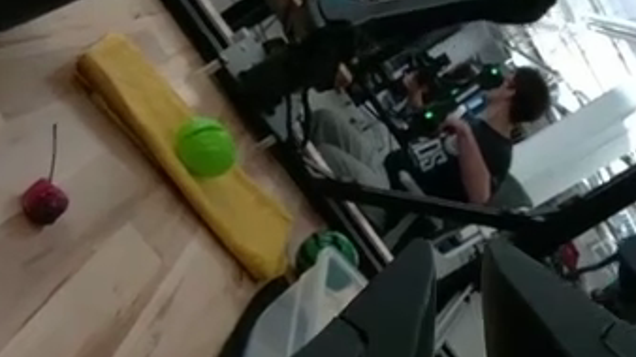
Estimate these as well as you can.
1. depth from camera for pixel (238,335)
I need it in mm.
Around 457 mm
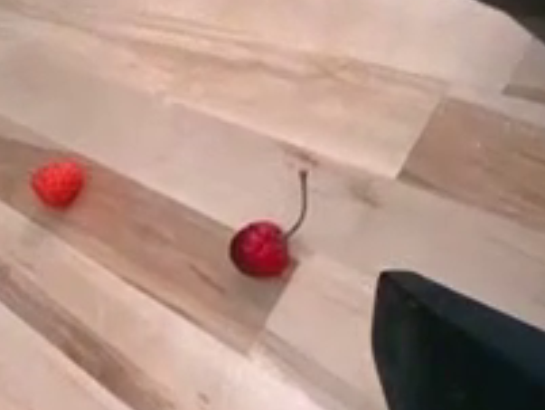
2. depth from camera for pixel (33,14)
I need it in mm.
Around 526 mm
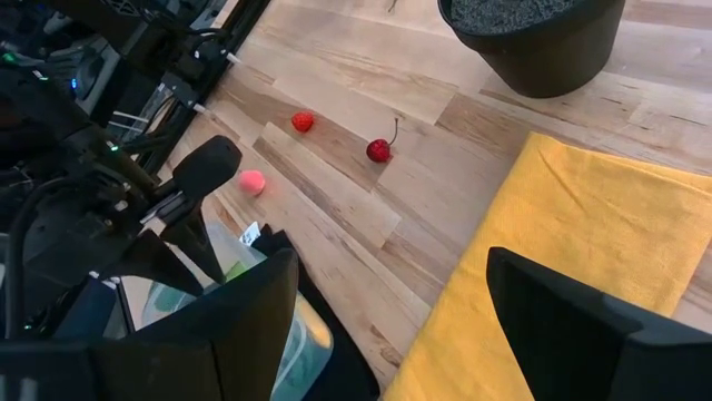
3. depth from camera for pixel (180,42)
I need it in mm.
Around 601 mm
